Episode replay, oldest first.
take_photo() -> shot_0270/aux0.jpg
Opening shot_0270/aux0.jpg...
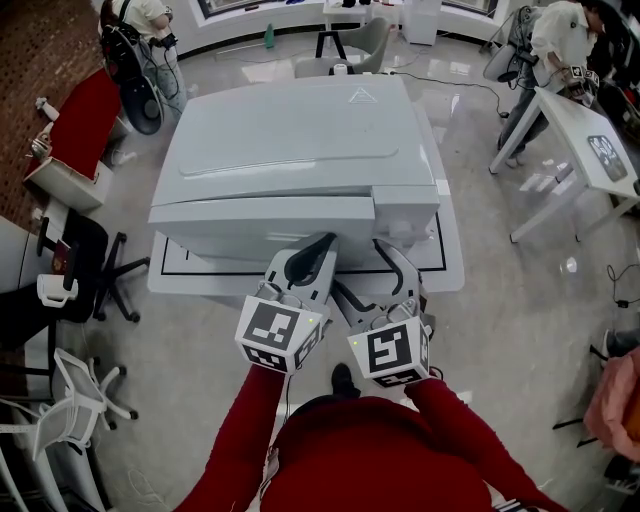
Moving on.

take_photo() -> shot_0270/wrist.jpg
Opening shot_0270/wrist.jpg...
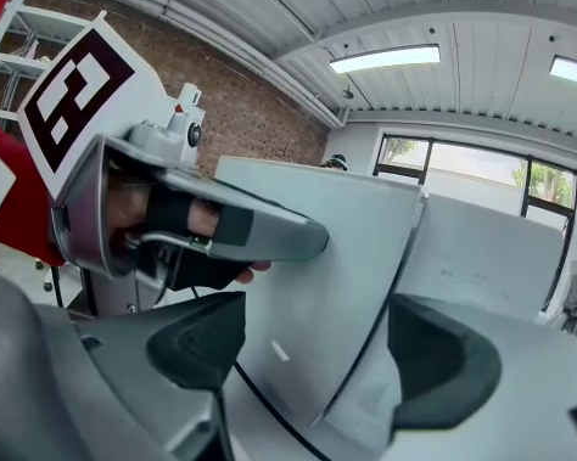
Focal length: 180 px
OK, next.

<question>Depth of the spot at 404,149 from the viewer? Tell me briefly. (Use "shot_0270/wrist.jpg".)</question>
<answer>I'd estimate 2.67m.</answer>
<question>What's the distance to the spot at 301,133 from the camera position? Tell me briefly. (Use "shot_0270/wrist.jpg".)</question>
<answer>About 3.10m.</answer>
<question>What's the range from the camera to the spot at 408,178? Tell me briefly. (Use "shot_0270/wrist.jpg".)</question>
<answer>2.66m from the camera.</answer>
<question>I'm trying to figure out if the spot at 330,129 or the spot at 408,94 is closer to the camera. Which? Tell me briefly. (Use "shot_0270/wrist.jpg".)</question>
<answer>It looks like the spot at 408,94 is nearer.</answer>
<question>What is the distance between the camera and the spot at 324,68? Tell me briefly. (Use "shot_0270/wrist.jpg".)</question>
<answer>Roughly 2.04m from the viewpoint.</answer>
